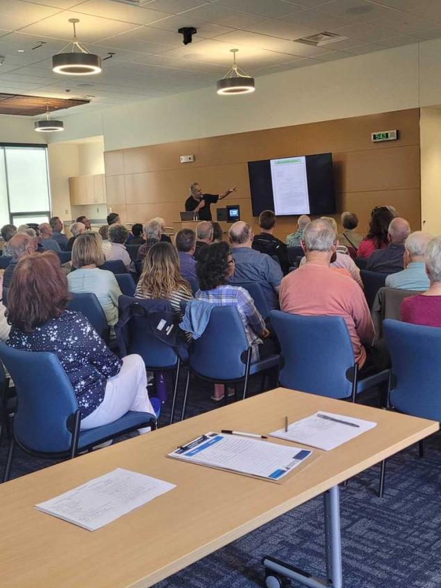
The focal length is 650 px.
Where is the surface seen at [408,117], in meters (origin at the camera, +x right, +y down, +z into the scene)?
(2.87, -2.69, 9.88)

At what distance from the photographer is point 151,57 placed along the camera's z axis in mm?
9657

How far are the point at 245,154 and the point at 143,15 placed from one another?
16.2 ft

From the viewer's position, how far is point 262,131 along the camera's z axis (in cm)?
1181

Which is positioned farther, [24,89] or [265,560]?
[24,89]

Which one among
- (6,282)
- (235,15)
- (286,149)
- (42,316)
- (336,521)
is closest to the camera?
(336,521)

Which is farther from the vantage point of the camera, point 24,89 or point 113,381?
point 24,89

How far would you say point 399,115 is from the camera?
393 inches

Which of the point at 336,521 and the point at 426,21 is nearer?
the point at 336,521

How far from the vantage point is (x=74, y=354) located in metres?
3.03

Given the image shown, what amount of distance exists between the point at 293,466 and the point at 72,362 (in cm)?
151

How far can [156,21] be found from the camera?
774 cm

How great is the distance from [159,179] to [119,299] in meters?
9.60

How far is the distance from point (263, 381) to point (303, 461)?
2.81 m

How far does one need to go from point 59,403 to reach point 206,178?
34.0ft

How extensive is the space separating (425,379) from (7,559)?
7.25 feet

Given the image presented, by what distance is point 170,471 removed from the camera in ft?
5.93

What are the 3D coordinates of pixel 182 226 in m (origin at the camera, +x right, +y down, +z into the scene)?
(-0.78, -1.38, 13.23)

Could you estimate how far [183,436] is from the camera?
209cm

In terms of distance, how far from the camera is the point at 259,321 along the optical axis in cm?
428

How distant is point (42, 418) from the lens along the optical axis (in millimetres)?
2963

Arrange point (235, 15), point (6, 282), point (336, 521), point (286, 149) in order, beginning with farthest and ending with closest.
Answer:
point (286, 149) → point (235, 15) → point (6, 282) → point (336, 521)

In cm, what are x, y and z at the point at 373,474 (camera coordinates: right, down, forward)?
(83, 98, 362)
